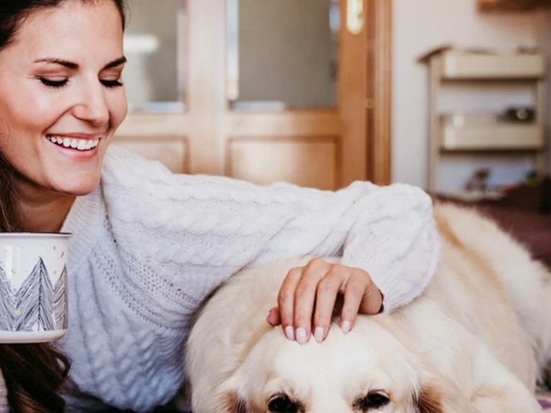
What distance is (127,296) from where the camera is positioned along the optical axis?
68.7 inches

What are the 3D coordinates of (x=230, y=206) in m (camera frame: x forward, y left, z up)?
(1.75, 0.08, 0.00)

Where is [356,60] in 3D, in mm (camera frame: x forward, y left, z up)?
(6136, -455, 832)

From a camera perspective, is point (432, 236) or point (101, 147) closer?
point (101, 147)

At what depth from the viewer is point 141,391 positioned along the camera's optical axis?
1.90 m

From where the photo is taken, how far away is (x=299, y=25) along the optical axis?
241 inches

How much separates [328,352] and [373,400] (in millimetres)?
85

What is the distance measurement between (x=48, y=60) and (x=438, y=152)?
187 inches

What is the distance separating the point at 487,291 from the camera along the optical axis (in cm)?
215

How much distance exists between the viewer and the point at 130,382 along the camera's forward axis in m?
1.87

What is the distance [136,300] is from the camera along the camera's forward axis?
1.75 metres

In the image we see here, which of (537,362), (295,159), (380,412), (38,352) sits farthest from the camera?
(295,159)

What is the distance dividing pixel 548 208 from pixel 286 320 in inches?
171

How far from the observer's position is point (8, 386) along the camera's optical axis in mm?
1611

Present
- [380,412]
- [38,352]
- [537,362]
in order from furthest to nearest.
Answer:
[537,362], [38,352], [380,412]

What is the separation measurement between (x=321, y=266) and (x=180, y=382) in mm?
577

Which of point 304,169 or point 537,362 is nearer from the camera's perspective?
point 537,362

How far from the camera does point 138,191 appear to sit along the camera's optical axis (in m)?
1.70

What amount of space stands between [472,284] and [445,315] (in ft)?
1.23

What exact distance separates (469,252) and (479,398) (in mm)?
760

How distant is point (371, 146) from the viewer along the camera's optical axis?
6.16 m

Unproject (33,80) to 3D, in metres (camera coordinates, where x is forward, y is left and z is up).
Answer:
(1.43, 0.33, 0.17)
